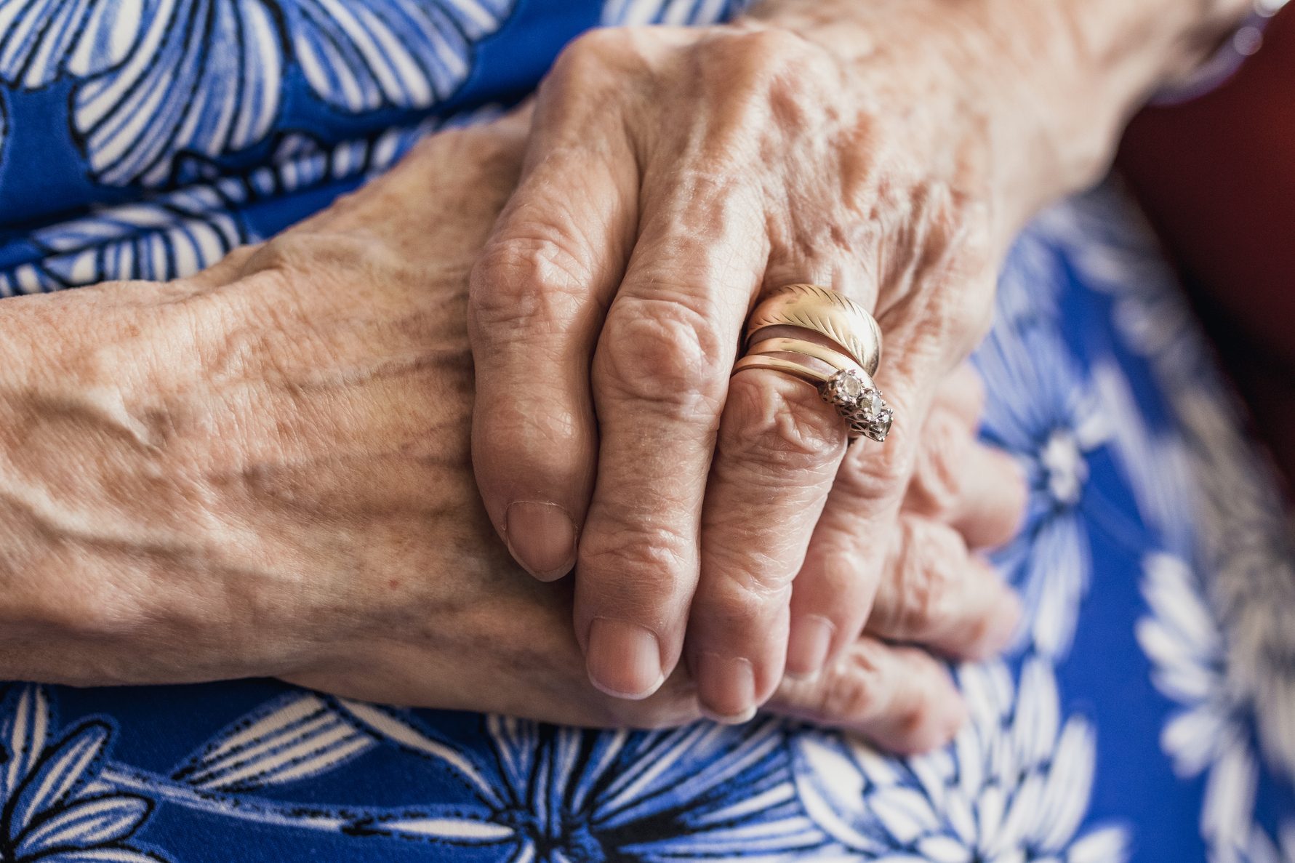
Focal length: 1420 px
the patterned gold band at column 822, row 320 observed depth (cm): 22.3
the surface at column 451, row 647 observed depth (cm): 22.7
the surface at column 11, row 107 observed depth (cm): 21.9
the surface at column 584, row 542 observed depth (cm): 21.5
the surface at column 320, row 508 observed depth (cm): 21.7
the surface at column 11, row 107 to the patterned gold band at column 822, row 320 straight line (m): 0.130
